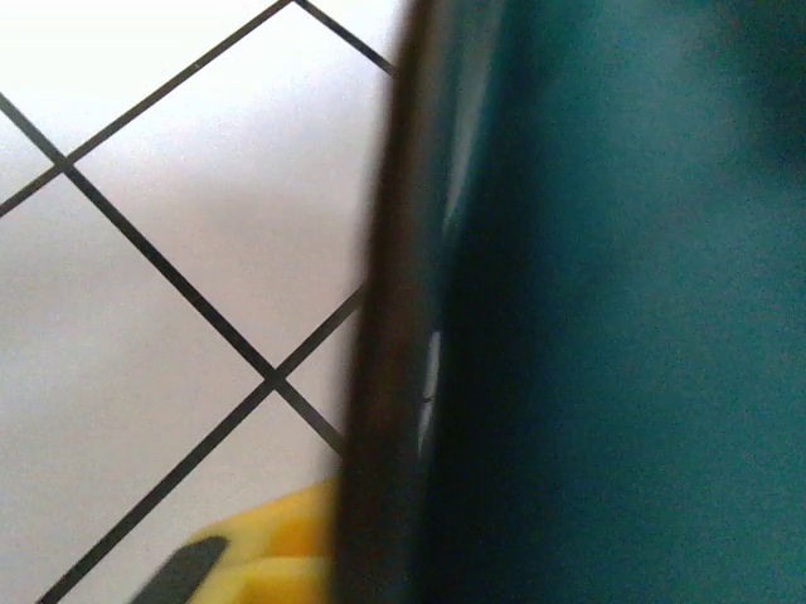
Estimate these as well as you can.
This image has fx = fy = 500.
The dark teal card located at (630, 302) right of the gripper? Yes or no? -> Yes.
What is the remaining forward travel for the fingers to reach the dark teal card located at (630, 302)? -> Approximately 6.5 cm.
